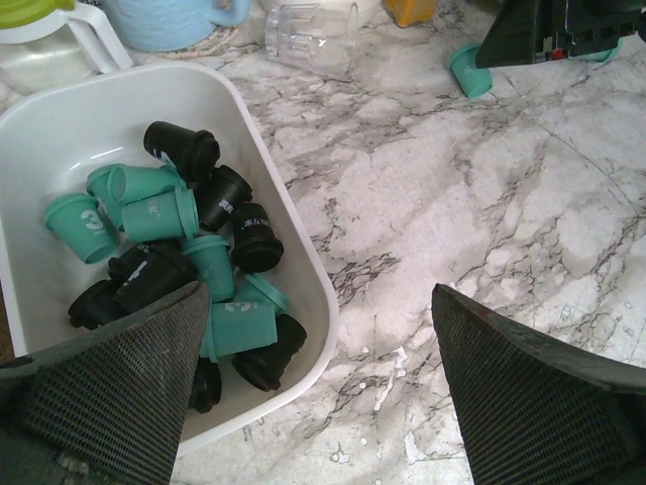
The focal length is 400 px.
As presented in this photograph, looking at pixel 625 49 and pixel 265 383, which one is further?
pixel 625 49

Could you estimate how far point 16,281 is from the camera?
8.25 inches

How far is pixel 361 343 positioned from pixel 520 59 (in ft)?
0.801

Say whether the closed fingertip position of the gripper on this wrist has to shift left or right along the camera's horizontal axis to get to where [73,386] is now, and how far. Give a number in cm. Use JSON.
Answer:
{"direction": "left", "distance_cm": 3.9}

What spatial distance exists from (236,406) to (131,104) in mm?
225

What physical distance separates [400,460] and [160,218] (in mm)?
215

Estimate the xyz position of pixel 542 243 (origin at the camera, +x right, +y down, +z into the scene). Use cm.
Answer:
(18.3, -0.1, 32.7)

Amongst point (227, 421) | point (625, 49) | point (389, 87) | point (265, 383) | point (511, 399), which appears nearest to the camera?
point (511, 399)

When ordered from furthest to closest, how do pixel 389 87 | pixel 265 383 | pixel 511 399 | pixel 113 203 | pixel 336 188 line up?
1. pixel 389 87
2. pixel 336 188
3. pixel 113 203
4. pixel 265 383
5. pixel 511 399

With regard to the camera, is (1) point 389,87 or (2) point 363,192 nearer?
(2) point 363,192

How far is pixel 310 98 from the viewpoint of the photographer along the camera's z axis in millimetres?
362

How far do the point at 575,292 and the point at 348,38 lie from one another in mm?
312

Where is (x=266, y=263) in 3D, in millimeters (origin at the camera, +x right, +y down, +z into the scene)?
(-39, 13, 276)

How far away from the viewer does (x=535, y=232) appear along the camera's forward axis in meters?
0.330

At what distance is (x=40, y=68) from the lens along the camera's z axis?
1.044 feet

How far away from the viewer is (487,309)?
114 millimetres

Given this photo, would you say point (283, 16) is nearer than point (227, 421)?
No

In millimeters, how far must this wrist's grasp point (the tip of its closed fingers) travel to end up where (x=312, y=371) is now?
74

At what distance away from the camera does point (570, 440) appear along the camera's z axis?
66mm

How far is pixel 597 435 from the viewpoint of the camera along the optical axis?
60 mm

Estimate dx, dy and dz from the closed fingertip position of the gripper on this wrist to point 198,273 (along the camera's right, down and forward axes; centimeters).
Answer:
(-7.2, 0.1, 10.0)

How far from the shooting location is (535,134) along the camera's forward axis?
1.222 feet

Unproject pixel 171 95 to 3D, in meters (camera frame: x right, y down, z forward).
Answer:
(-0.113, -0.110, 0.292)

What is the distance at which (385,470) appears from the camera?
24.9cm

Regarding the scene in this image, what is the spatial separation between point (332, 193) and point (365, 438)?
18.2 centimetres

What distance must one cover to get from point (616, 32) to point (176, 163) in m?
0.312

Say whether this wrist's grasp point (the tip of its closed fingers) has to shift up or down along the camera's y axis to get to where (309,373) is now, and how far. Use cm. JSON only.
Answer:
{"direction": "down", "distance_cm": 4.9}
